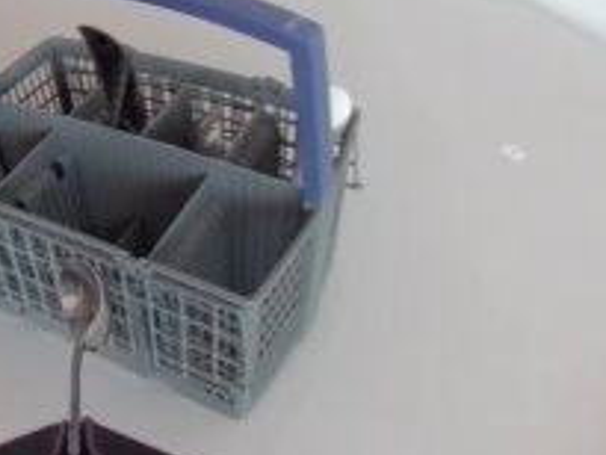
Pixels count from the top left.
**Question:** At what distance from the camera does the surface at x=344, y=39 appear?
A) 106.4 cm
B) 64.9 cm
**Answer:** B

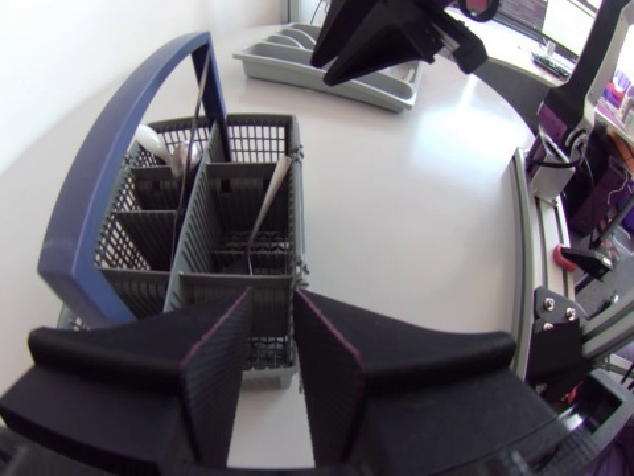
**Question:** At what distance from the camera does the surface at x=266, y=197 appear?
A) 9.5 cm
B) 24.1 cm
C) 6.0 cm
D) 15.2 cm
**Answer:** B

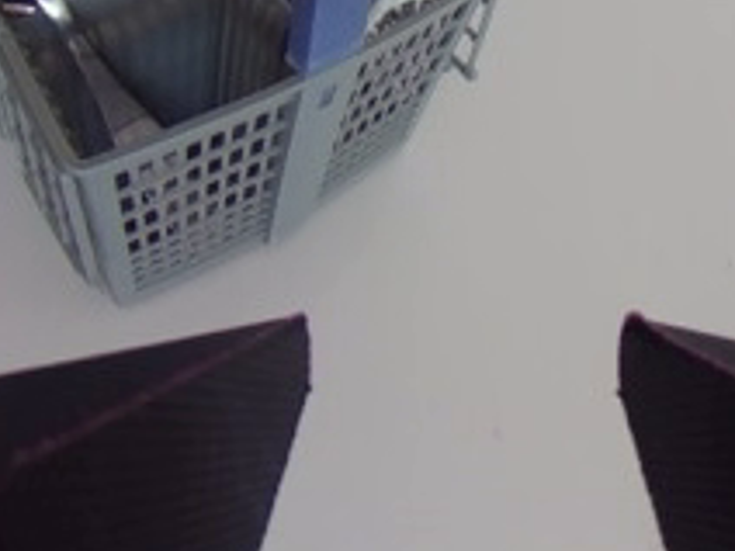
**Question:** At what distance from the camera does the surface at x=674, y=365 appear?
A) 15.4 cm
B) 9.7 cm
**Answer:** B

